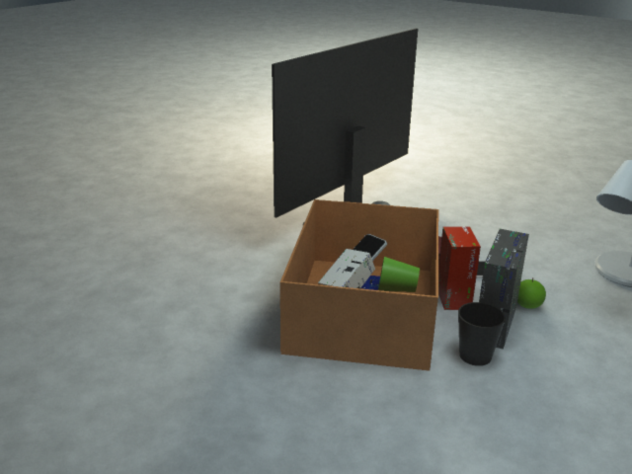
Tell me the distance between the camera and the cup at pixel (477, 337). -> 131 cm or so.
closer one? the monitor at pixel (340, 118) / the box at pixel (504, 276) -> Going with the box.
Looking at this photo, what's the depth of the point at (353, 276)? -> I'd estimate 138 cm.
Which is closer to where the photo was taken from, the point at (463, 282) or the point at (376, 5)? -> The point at (463, 282) is closest.
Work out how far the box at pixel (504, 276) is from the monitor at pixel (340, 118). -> Best guess: 64 cm.
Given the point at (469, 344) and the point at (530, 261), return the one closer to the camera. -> The point at (469, 344), by the look of it.
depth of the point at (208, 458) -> It's about 112 cm away.
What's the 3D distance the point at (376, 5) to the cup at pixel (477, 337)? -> Somewhere around 483 cm.
